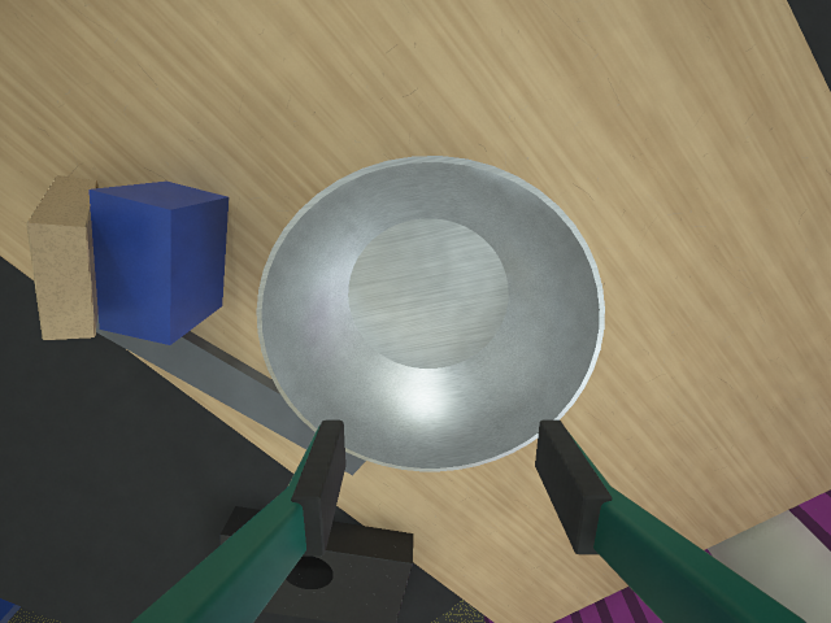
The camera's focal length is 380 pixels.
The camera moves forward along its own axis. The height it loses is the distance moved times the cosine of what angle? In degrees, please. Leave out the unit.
23
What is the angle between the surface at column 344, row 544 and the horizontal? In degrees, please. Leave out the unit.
90
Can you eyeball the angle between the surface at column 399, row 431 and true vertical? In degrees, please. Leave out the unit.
22
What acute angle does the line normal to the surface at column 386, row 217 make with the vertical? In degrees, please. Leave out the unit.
44
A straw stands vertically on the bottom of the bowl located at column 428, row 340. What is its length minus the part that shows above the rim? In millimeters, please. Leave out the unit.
52
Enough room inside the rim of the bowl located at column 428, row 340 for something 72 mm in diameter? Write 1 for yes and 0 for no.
1
